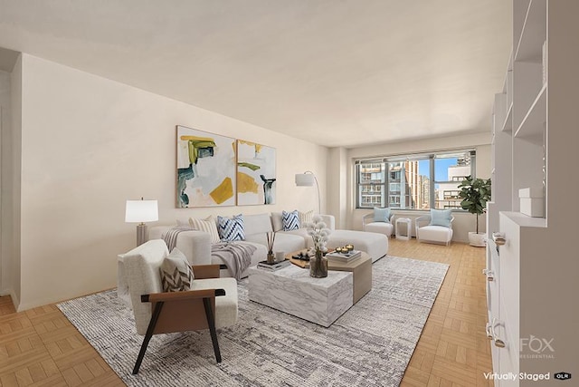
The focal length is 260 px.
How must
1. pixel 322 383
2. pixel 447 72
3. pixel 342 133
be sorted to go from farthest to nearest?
pixel 342 133 > pixel 447 72 > pixel 322 383

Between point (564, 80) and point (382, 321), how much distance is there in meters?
2.27

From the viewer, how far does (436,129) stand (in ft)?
18.6

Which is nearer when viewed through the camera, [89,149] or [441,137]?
[89,149]

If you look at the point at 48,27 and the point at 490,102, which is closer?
the point at 48,27

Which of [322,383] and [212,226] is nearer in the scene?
[322,383]

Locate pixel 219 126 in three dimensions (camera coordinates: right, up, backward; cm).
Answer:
(-123, 118, -463)

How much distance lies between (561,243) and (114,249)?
3997 millimetres

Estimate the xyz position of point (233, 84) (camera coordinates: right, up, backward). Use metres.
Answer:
(-0.71, 1.39, -3.37)

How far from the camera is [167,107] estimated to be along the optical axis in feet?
12.7

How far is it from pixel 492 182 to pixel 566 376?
230cm

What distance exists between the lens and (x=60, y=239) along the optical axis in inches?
115

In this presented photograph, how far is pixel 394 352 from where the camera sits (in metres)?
1.97

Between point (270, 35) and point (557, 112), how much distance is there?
2.19 m

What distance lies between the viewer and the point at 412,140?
6.79 metres

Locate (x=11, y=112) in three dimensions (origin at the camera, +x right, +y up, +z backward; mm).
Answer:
(-3321, 961, -3141)

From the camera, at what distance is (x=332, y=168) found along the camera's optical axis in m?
7.85

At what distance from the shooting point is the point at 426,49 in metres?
2.53

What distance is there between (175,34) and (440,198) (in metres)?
7.01

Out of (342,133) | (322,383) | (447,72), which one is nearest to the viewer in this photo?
(322,383)

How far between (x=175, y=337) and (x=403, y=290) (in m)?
2.54

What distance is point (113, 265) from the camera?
11.0 ft

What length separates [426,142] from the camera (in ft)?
22.2
